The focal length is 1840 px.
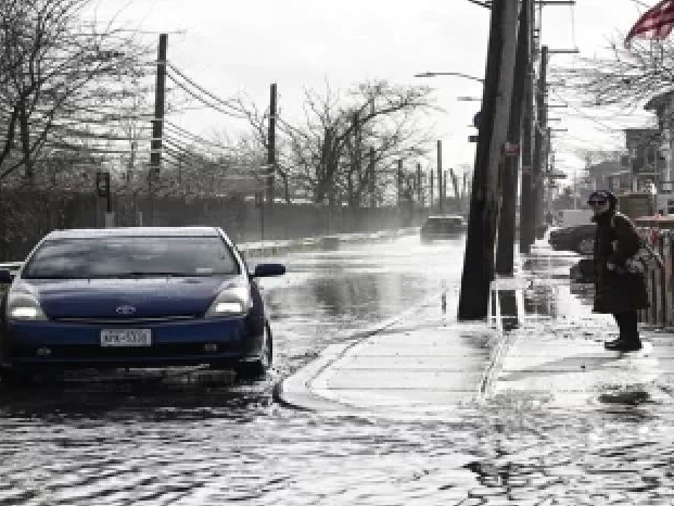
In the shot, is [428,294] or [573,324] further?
[428,294]

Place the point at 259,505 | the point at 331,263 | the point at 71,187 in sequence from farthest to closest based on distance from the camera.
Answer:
1. the point at 331,263
2. the point at 71,187
3. the point at 259,505

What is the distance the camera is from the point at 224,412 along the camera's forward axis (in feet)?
41.7

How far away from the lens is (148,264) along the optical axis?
51.3 ft

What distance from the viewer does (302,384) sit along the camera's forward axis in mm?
14130

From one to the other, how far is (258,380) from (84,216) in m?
28.9

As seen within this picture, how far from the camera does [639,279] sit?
54.5ft

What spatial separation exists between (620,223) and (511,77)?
6.76m

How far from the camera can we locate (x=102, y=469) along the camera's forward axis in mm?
9854

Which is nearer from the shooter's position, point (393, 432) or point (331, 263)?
point (393, 432)

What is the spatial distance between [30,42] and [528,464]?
1286 inches

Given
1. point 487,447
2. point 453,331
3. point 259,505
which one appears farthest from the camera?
point 453,331

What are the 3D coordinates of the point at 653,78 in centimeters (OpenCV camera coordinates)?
(731, -402, 4228)

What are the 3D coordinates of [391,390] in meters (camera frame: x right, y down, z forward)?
(0.41, 1.03, 13.78)

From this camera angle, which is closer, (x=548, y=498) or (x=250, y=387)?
(x=548, y=498)

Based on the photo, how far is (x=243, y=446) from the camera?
35.4 feet

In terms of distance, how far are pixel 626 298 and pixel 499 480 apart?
296 inches

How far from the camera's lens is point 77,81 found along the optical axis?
42690mm

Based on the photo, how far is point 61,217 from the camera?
137 ft

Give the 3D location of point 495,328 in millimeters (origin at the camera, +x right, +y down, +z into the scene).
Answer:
(1758, 837, 20420)

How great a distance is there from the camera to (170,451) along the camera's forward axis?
1061 cm

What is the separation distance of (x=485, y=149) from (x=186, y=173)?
155 feet

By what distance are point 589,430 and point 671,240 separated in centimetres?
1078
